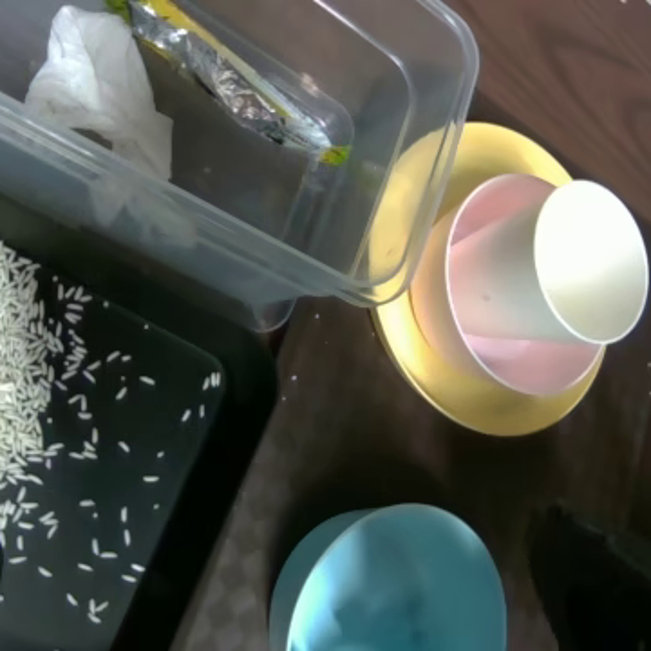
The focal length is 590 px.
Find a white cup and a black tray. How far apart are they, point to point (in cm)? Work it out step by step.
White cup: at (554, 264), depth: about 27.5 cm
Black tray: at (185, 344), depth: about 28.5 cm
Difference in the image plane: about 17.8 cm
Depth difference = 28.5 - 27.5 = 1.0 cm
Total distance = sqrt(difference in the image plane^2 + depth difference^2) = sqrt(17.8^2 + 1.0^2) = 17.8 cm
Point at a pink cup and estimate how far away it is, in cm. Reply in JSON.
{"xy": [537, 367], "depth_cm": 31.1}
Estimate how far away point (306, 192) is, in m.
0.31
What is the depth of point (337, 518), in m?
0.30
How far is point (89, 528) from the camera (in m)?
0.26
